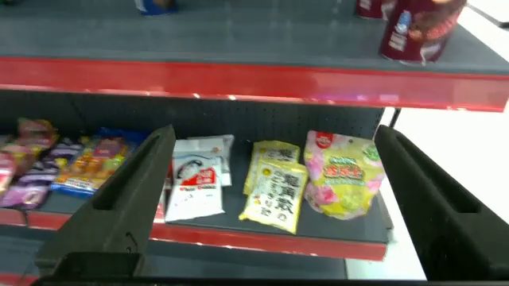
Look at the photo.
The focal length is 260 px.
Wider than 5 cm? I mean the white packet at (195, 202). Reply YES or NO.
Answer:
YES.
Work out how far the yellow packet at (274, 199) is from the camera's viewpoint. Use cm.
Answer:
64.6
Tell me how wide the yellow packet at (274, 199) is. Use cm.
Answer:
12.3
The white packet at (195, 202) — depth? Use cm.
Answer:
64.2
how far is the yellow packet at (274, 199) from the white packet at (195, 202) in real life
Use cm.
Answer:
19.5
